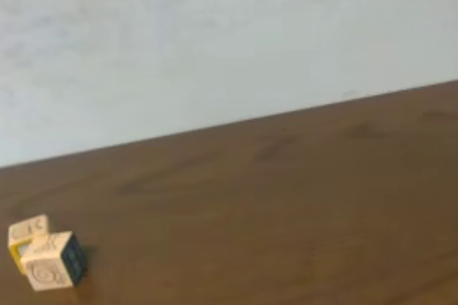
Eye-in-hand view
Q: How wide is the cube at (53,260) from the gripper's point of view?
A: ~1.6 inches
Q: At what distance from the camera does the cube at (53,260) appear?
A: ~15.3 inches
